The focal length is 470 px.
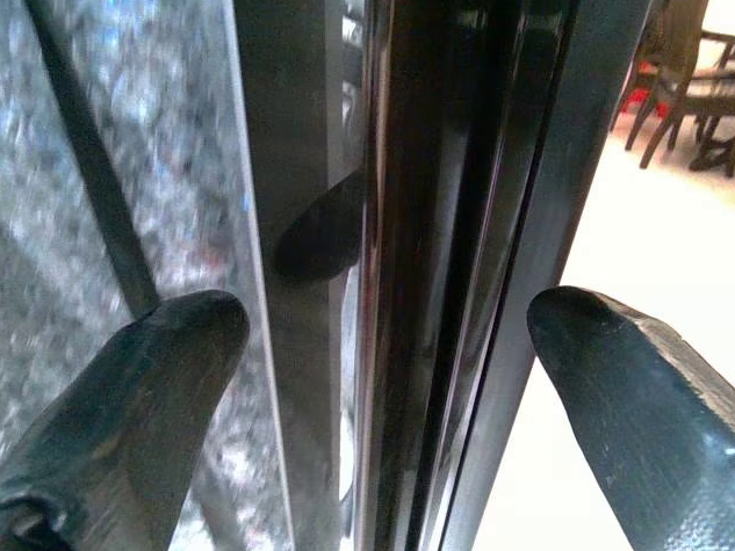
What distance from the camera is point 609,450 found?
0.239ft

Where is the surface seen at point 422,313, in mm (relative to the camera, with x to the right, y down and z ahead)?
(14, 9, 116)

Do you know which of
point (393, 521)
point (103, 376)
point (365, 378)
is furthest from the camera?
point (393, 521)

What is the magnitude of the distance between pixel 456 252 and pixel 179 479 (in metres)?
0.070

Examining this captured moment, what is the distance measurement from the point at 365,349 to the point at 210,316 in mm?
47

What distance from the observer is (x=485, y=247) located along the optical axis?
0.104m

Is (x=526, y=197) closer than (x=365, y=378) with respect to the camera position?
Yes

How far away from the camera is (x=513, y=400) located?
0.438 feet

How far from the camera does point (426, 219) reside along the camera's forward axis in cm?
10.1

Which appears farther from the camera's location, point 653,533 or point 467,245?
point 467,245

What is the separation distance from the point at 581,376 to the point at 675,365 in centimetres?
1.8

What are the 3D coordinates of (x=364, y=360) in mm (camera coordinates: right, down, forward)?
(-1, 23, 125)

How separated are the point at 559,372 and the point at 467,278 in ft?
0.099

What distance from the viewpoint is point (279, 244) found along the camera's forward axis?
0.352ft

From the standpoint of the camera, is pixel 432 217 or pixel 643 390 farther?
pixel 432 217

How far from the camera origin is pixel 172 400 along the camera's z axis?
0.068 meters

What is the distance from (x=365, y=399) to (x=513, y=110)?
0.086 meters

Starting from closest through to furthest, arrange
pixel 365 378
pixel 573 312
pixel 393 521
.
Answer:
pixel 573 312, pixel 365 378, pixel 393 521

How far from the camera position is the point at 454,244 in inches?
4.11

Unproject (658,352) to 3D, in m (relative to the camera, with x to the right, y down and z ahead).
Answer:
(0.042, 0.011, 0.067)

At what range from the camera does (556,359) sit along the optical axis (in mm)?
90

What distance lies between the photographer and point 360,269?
11.1 centimetres

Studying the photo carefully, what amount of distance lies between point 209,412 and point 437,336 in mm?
60
